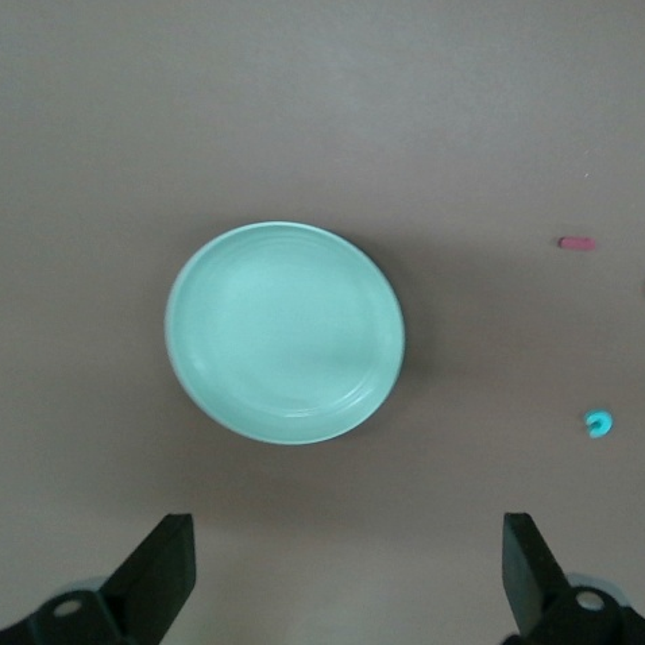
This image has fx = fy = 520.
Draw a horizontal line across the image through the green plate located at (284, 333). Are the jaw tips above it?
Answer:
No.
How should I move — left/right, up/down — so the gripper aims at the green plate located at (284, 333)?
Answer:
Shift 7.7 centimetres left and 3.0 centimetres up.
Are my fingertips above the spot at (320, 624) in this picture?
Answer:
Yes.
